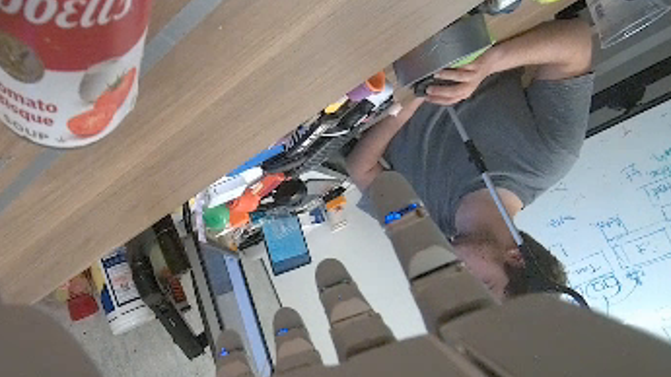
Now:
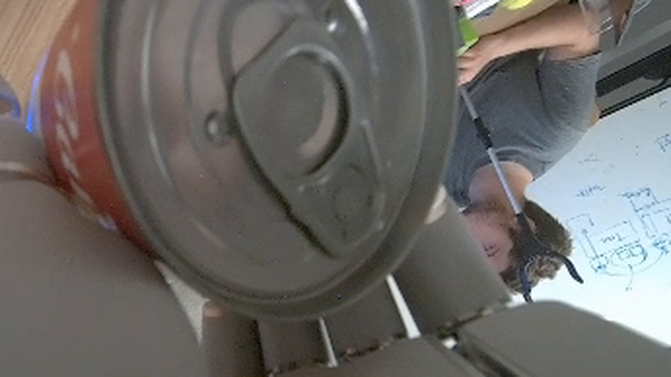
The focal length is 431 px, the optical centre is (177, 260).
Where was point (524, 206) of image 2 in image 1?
[521, 237]
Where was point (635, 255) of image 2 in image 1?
[609, 286]
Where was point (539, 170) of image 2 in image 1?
[529, 197]
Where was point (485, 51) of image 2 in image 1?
[486, 64]
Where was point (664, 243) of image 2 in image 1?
[637, 274]
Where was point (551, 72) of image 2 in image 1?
[543, 93]
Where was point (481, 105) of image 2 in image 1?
[470, 127]
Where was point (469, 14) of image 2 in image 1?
[498, 6]
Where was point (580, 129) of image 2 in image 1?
[573, 153]
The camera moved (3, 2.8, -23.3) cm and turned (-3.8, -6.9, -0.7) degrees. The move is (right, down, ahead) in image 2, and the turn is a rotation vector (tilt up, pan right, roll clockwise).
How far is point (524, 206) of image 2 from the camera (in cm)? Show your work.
Match in image 1: (521, 237)
Lens distortion: small
Corrected for the turn = (521, 237) rotated by (3.8, 6.9, 0.7) degrees = (618, 209)
Shift in x = 618 - 524 = 94 px
Pixels from centre = 618 - 177 = 441 px
Depth = (focal length * move right - pixels from centre * move ahead) / shift = (431 * 3 - 441 * (-23.3)) / 94 = (1293 - (-10275.3)) / 94 = 11568.3 / 94 = 123.1 cm
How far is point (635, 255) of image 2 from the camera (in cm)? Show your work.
Match in image 1: (609, 286)
Lens distortion: small
Corrected for the turn = (609, 286) rotated by (3.8, 6.9, 0.7) degrees = (726, 265)
Shift in x = 726 - 635 = 91 px
Pixels from centre = 726 - 177 = 549 px
Depth = (focal length * move right - pixels from centre * move ahead) / shift = (431 * 3 - 549 * (-23.3)) / 91 = (1293 - (-12791.7)) / 91 = 14084.7 / 91 = 154.8 cm
